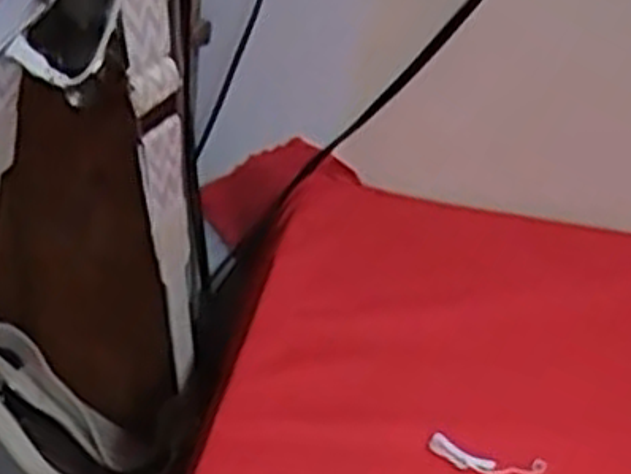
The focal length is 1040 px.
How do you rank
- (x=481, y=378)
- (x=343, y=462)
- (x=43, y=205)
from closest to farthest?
(x=343, y=462), (x=481, y=378), (x=43, y=205)

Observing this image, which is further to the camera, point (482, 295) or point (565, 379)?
point (482, 295)

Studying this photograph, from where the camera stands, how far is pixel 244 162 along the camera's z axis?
878 millimetres

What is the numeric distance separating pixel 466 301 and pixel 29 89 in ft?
1.16

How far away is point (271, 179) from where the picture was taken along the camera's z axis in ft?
2.85

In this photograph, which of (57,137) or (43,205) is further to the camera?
(43,205)

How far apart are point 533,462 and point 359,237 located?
0.27 meters

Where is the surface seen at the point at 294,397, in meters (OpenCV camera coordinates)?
(-0.014, 0.105, 0.672)

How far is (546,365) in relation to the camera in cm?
70.1

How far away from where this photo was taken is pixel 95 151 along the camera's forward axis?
77.4cm

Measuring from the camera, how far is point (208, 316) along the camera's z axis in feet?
2.84

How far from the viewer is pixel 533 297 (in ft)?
2.52

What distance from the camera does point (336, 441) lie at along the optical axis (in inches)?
25.35

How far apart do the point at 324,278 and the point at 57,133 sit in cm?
22.6

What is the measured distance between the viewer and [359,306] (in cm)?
77.0

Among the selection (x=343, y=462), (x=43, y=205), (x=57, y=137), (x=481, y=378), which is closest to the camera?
(x=343, y=462)

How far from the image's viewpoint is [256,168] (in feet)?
2.87

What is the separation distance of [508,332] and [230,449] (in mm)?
231

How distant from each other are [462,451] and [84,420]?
0.36 metres

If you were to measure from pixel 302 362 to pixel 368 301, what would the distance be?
92mm

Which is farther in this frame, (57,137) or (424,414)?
(57,137)

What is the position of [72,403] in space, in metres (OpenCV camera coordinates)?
(-0.206, 0.141, 0.863)

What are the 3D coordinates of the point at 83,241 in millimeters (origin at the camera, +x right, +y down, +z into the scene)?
(-196, 4, 869)
